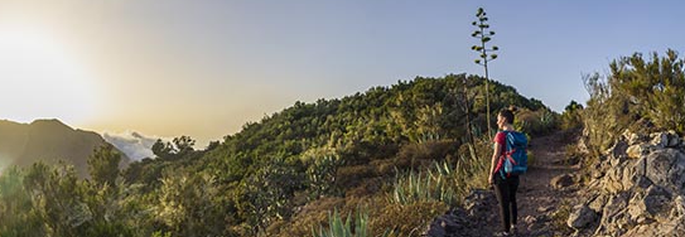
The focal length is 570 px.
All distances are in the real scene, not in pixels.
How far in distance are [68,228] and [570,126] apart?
16.5 m

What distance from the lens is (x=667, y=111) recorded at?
10.5 m

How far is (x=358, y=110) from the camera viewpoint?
99.4ft

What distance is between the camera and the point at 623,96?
12.7 meters

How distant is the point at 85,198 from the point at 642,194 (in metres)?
6.51

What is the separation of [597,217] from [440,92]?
1547 centimetres

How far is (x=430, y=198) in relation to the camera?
9720 millimetres

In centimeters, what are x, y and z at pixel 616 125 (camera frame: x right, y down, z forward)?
(596, 14, 1168)

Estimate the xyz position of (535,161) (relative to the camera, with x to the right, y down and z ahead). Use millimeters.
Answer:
(4716, 1057, 13346)

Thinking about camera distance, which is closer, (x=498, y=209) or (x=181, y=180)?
(x=181, y=180)

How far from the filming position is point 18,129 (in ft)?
186

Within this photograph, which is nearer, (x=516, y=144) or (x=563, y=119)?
(x=516, y=144)

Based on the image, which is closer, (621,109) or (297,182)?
(621,109)

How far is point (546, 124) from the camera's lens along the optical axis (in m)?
19.4

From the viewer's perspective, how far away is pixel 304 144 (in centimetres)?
2498

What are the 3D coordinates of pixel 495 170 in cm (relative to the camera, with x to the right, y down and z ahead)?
(209, 71, 754)

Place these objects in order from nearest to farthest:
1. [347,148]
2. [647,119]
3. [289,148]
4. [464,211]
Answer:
[464,211]
[647,119]
[347,148]
[289,148]

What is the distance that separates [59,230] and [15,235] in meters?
0.30

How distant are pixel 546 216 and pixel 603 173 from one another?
2.32 metres

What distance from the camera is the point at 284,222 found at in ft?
39.7

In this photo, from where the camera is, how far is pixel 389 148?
18.1 metres

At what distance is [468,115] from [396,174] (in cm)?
669

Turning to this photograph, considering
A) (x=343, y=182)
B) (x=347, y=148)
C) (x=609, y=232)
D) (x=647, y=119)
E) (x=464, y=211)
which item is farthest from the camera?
(x=347, y=148)
